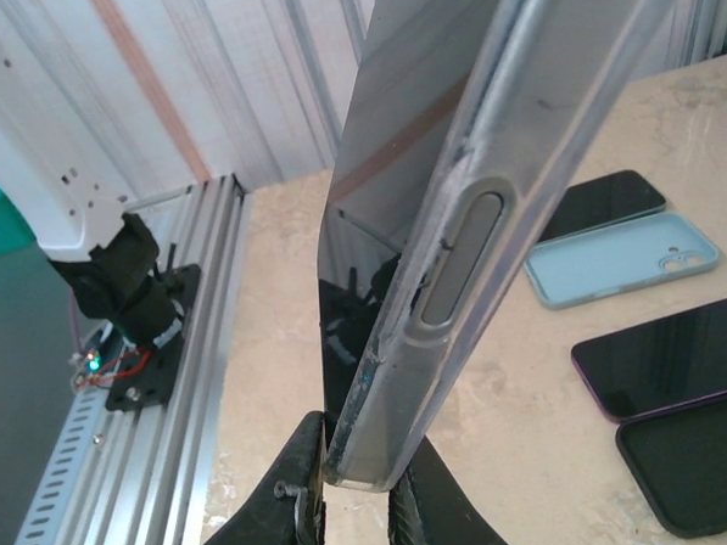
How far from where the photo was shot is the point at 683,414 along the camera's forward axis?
328 mm

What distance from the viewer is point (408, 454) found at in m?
0.076

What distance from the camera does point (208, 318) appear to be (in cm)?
54.2

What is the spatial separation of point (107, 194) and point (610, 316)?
455 millimetres

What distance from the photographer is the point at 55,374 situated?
0.540m

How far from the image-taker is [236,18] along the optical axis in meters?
0.618

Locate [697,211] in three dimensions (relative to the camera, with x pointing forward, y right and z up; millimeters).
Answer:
(460, 318, 59)

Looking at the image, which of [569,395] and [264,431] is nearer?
[569,395]

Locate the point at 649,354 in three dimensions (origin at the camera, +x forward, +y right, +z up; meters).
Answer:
(0.363, 0.216, -0.062)

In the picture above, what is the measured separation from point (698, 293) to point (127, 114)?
733 millimetres

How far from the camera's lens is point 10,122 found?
0.344 meters

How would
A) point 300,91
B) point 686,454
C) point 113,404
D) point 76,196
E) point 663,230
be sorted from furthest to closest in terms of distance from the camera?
point 300,91 > point 113,404 > point 663,230 > point 76,196 > point 686,454

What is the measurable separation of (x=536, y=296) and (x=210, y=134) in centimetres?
53.6

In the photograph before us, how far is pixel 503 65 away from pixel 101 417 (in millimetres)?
536

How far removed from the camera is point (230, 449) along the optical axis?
0.410 meters

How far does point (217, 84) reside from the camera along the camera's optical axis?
0.674 m

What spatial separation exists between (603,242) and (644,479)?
0.222 metres

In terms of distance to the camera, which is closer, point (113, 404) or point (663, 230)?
point (663, 230)

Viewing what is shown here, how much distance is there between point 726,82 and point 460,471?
584 mm

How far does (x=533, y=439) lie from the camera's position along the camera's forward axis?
349 mm

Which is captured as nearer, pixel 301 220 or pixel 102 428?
pixel 102 428

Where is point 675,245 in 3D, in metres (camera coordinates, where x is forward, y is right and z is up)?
(0.429, 0.278, 0.024)

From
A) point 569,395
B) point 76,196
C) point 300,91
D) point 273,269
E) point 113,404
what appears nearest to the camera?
point 569,395
